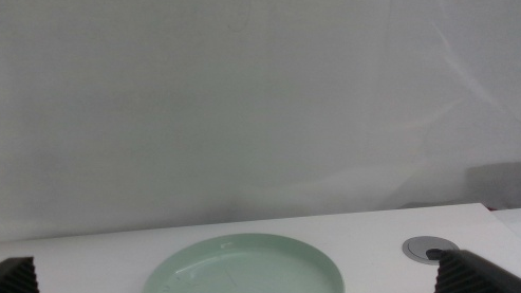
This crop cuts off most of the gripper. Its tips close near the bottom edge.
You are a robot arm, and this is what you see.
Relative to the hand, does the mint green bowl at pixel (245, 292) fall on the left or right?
From what I can see, right.

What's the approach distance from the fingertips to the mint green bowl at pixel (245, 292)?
Approximately 287mm.

